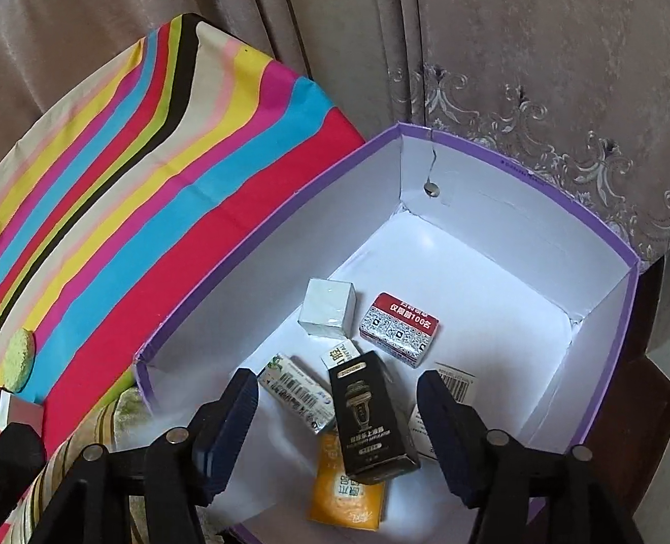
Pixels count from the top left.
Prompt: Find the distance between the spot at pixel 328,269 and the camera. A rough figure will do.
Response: approx. 310 millimetres

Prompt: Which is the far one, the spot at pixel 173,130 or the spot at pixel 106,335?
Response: the spot at pixel 173,130

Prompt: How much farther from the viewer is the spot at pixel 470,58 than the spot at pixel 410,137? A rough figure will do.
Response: approx. 368 millimetres

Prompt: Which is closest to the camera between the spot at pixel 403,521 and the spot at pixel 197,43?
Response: the spot at pixel 403,521

